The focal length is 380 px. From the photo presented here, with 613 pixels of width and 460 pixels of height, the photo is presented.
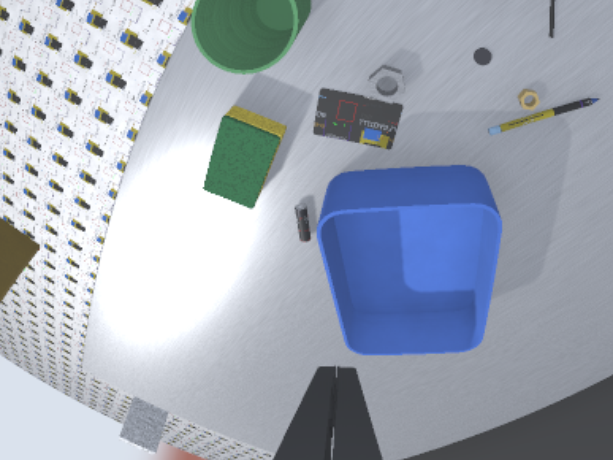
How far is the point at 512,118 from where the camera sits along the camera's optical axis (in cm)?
34.8

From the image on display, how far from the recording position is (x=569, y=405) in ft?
2.124

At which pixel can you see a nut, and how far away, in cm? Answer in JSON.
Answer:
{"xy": [387, 94], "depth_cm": 35.4}

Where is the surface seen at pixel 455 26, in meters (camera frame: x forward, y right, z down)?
(0.306, 0.131, -0.195)

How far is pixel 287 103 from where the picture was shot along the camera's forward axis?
1.282ft

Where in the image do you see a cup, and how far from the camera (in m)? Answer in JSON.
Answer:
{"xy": [249, 19], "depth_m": 0.317}

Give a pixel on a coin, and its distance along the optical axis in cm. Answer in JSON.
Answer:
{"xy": [482, 56], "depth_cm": 31.6}

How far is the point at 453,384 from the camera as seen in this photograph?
2.223 feet

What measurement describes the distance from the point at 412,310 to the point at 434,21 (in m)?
0.403

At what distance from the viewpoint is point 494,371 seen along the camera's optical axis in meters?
0.632

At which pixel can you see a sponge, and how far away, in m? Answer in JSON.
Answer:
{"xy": [243, 156], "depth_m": 0.399}

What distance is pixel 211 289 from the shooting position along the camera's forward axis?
602mm

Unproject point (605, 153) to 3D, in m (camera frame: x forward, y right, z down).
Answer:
(0.338, 0.336, -0.101)

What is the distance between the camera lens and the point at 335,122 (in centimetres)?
39.4

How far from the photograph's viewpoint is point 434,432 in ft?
2.753

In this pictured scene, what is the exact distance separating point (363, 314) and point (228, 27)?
0.440m

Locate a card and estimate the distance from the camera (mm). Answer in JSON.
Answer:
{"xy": [357, 118], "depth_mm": 386}

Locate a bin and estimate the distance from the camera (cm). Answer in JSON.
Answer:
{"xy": [411, 257], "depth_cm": 48.8}
